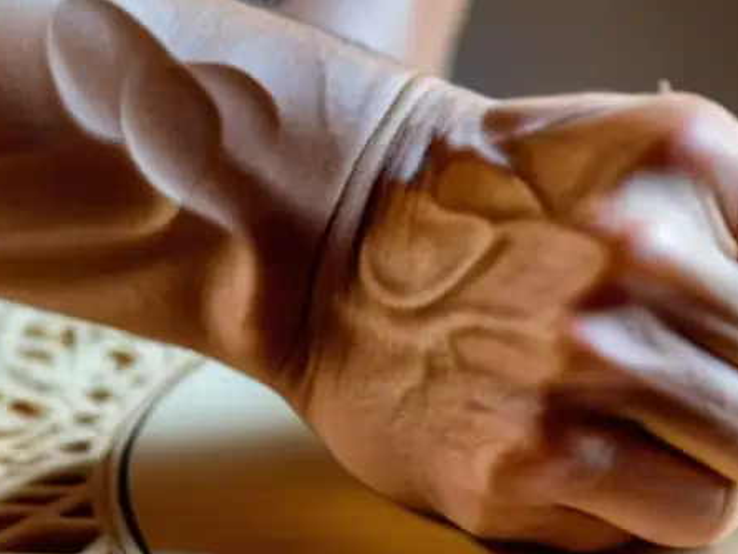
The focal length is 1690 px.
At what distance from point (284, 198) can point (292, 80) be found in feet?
0.12

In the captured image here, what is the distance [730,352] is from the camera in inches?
18.9

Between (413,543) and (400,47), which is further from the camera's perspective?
(400,47)

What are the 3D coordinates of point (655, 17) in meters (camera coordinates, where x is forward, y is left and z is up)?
(1.56, -0.26, 0.23)

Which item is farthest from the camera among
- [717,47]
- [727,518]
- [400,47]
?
[717,47]

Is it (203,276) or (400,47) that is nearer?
(203,276)

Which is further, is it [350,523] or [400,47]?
[400,47]

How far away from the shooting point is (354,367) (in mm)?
525

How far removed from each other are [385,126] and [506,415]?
0.10m

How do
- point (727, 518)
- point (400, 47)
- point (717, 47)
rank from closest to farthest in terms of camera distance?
point (727, 518), point (400, 47), point (717, 47)

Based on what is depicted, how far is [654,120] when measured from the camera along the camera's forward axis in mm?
489

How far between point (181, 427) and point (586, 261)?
0.21 meters

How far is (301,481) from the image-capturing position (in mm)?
579

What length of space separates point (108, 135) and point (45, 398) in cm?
19

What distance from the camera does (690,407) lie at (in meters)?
0.47

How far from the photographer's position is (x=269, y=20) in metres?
0.53

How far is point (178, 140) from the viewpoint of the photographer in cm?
51

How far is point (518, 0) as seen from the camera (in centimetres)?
155

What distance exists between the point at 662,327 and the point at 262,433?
20cm

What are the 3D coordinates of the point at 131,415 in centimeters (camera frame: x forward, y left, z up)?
(64, 9, -5)

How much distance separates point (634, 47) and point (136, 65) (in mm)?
1113

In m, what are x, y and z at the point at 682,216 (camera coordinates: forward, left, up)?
(0.48, -0.09, 0.02)

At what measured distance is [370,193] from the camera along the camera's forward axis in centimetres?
52
